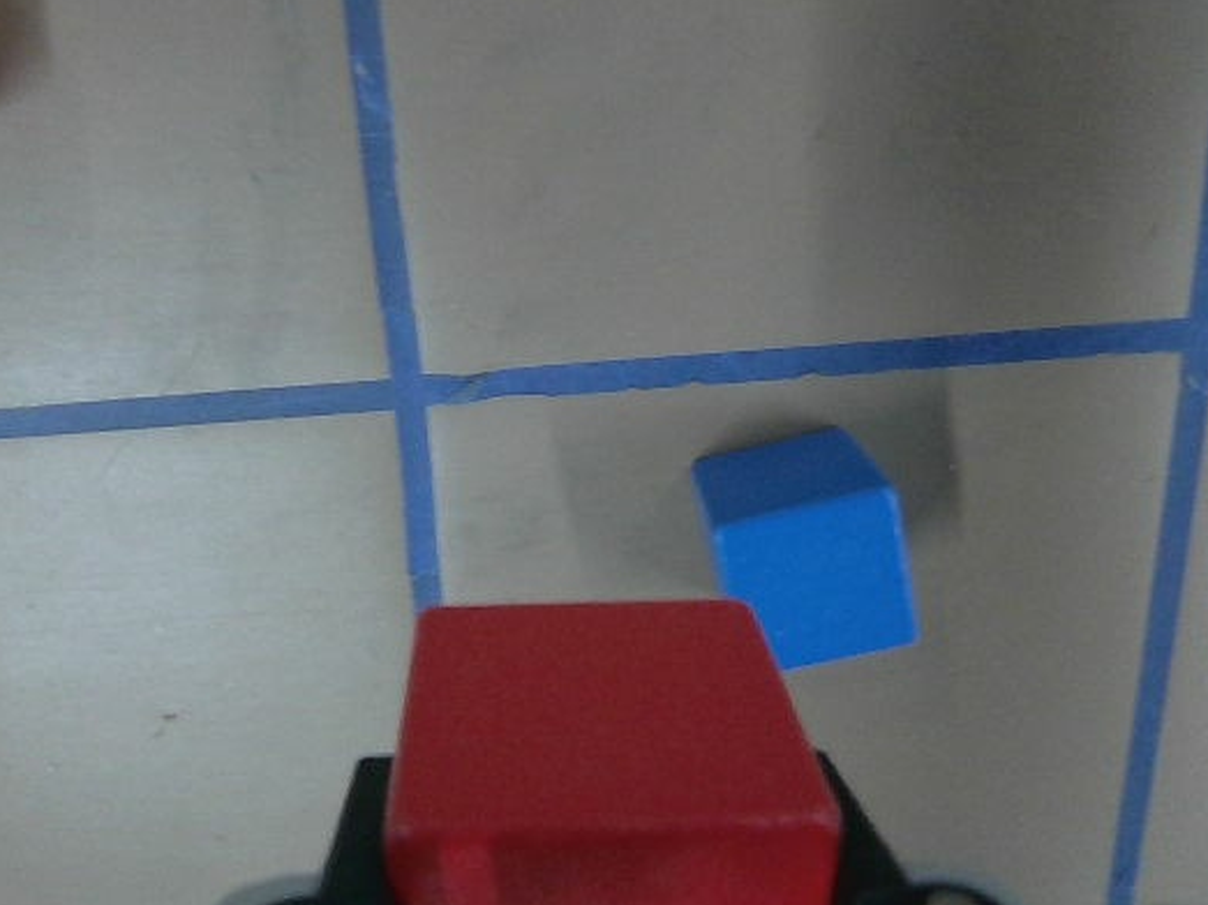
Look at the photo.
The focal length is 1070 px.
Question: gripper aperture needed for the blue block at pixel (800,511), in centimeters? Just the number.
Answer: 4.9

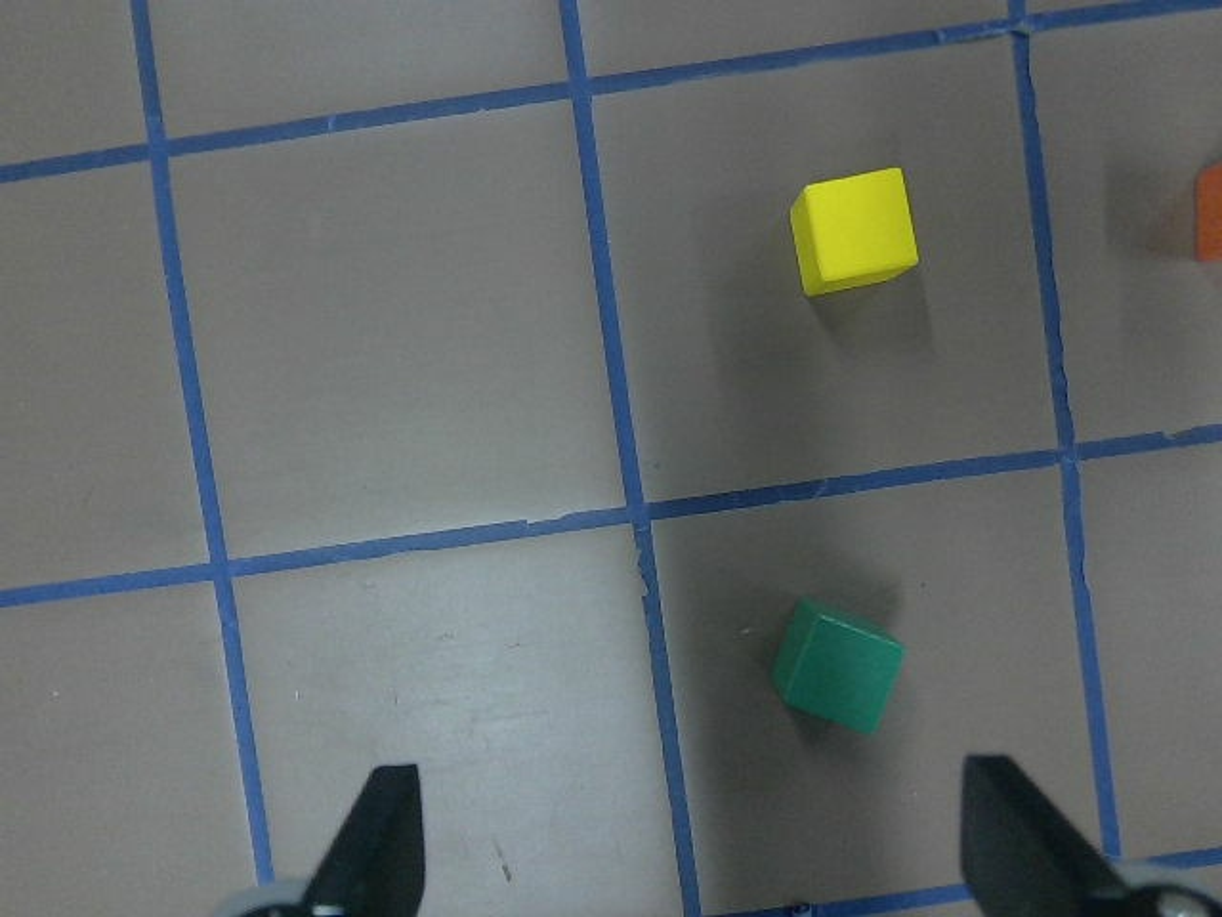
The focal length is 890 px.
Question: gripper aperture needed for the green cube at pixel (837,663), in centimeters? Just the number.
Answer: 5.9

